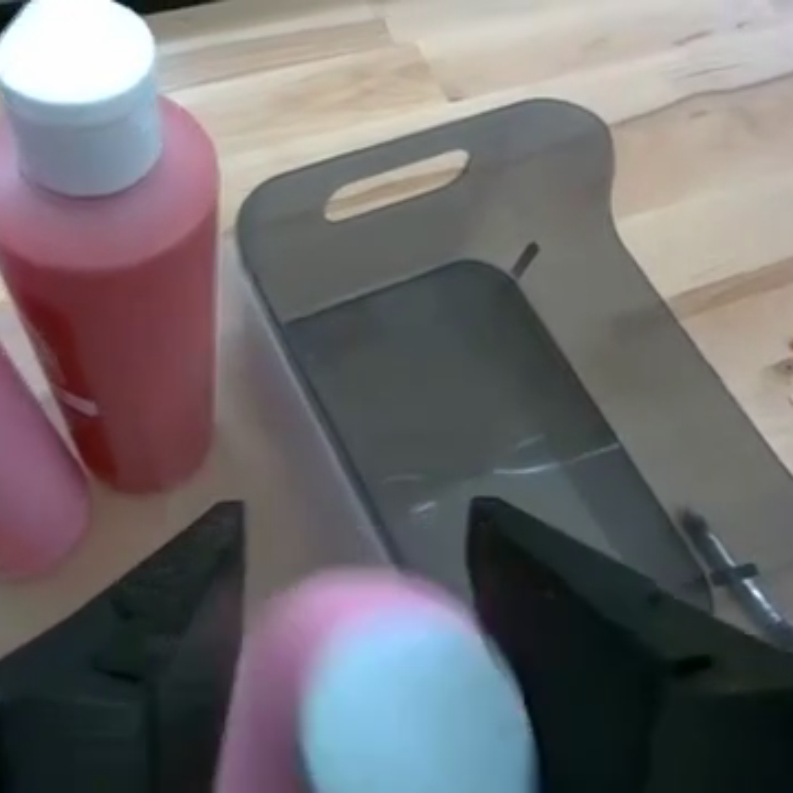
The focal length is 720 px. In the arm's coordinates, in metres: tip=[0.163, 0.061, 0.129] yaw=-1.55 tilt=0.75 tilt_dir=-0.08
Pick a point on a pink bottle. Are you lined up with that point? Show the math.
Pink bottle: at (386, 683)
Where the gripper would land if lowered vertically: (281, 623)
Error right in the picture: about 0.000 m
Error up in the picture: about -0.023 m
Picture right, in the arm's axes = (cos(yaw), sin(yaw)) = (cos(-1.55), sin(-1.55)) = (0.021, -1.000)
Picture up, in the arm's axes = (-sin(yaw), cos(yaw)) = (1.000, 0.021)
Move = error right * picture right + error up * picture up = 0.000 * (0.021, -1.000) + (-0.023) * (1.000, 0.021) = (-0.023, 0.000) m
New position = tip + move = (0.163, 0.061) + (-0.023, 0.000) = (0.140, 0.061) m
Length of the move = sqrt((-0.023)^2 + 0.000^2) = 0.023 m
Lined up (within 0.02 m)? 0.023 >= 0.02, so no
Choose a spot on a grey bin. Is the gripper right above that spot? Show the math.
Grey bin: at (551, 441)
Where the gripper would land if lowered vertically: (281, 623)
Error right in the picture: about 0.107 m
Error up in the picture: about 0.070 m
Picture right, in the arm's axes = (cos(yaw), sin(yaw)) = (cos(-1.55), sin(-1.55)) = (0.021, -1.000)
Picture up, in the arm's axes = (-sin(yaw), cos(yaw)) = (1.000, 0.021)
Move = error right * picture right + error up * picture up = 0.107 * (0.021, -1.000) + 0.070 * (1.000, 0.021) = (0.072, -0.106) m
New position = tip + move = (0.163, 0.061) + (0.072, -0.106) = (0.235, -0.045) m
Length of the move = sqrt(0.072^2 + (-0.106)^2) = 0.128 m
Lined up (within 0.02 m)? 0.128 >= 0.02, so no
